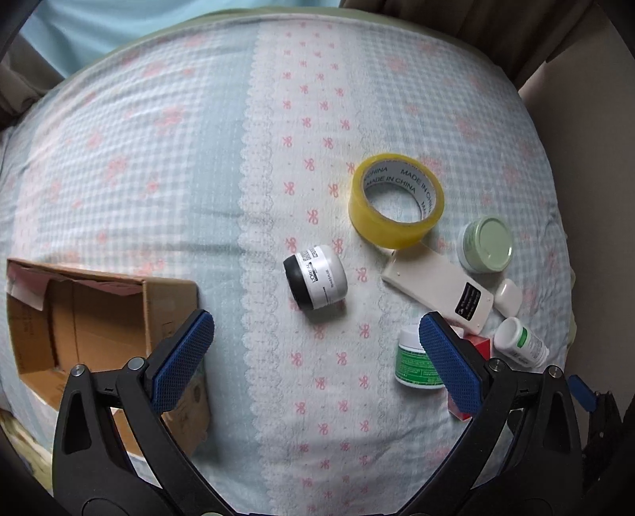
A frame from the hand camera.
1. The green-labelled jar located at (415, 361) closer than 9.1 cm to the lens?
no
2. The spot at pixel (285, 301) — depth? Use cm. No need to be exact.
24
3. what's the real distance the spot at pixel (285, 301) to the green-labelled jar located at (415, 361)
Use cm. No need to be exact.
14
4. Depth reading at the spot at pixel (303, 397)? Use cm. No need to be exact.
22
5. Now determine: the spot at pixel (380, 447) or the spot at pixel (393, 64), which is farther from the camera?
spot at pixel (393, 64)
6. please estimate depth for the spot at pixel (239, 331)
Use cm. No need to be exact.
23
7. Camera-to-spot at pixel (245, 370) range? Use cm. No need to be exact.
22
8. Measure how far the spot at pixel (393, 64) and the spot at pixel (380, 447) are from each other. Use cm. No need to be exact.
58
